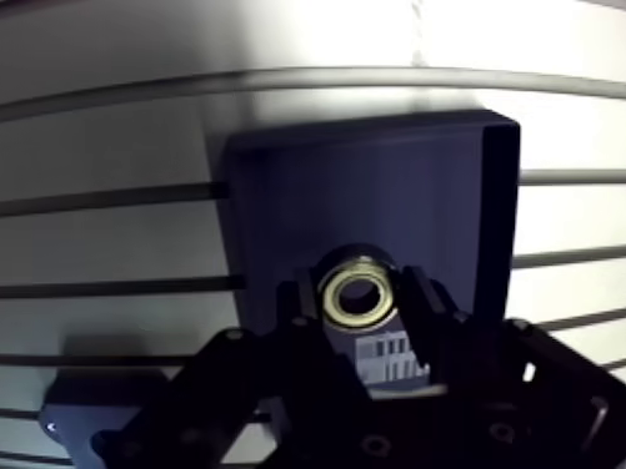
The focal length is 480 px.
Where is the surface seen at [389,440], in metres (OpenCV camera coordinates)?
(0.015, 0.039, 0.084)

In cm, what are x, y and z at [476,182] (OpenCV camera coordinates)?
(8.0, -2.5, 22.3)

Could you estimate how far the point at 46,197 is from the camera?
212mm

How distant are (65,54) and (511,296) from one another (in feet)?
0.871

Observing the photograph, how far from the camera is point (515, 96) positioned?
212mm

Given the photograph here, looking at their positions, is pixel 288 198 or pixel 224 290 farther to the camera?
pixel 224 290

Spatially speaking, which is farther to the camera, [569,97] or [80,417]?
[80,417]

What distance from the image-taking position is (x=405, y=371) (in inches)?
10.57

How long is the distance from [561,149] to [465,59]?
7.4 cm

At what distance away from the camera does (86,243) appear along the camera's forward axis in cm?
22.2

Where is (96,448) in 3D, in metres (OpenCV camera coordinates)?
(-0.130, 0.132, 0.250)

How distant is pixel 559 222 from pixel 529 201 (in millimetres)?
27

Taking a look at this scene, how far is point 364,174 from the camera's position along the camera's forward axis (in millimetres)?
216

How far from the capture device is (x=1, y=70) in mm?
180

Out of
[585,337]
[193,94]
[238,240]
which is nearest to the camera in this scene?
[193,94]

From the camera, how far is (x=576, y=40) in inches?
7.97

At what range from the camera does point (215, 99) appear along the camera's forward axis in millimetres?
200

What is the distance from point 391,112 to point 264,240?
3.29 inches

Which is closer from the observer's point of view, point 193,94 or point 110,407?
point 193,94

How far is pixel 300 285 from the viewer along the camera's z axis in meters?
0.163

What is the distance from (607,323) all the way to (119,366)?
32.1cm

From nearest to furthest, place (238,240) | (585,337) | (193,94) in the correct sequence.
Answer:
(193,94) < (238,240) < (585,337)

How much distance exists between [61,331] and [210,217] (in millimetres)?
114
